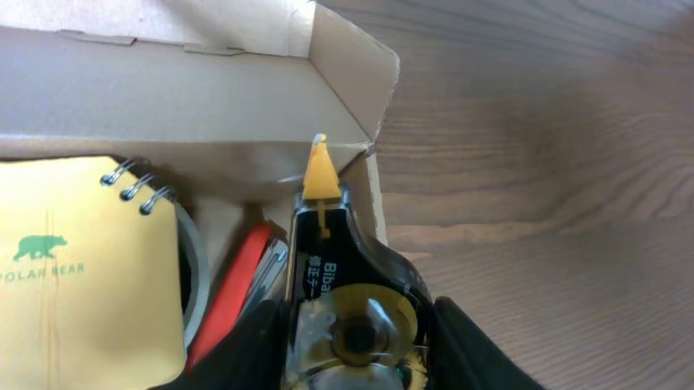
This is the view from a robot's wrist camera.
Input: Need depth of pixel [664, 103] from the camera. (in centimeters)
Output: Roughly 44 cm from the viewpoint.
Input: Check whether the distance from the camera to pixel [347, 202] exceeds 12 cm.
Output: no
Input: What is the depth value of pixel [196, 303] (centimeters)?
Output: The depth is 14 cm.
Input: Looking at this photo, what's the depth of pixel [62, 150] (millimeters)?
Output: It's 118 mm away.
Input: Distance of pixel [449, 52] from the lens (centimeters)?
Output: It's about 32 cm away.
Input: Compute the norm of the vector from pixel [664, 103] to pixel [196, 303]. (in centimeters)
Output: About 56 cm apart.
